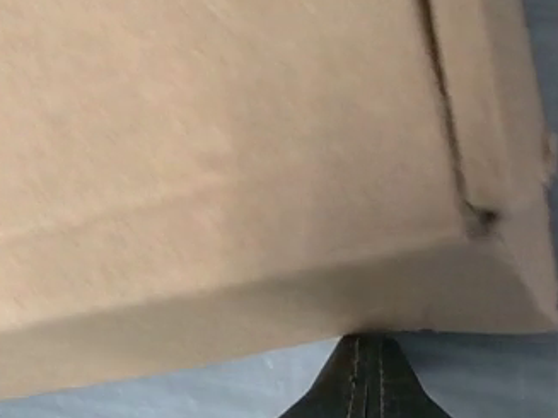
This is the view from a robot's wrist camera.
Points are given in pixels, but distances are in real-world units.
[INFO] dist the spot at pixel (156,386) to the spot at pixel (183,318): 76mm
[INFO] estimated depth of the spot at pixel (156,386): 177mm
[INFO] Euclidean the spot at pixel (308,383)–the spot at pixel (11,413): 98mm
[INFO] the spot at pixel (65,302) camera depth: 105mm
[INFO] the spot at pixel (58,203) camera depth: 101mm
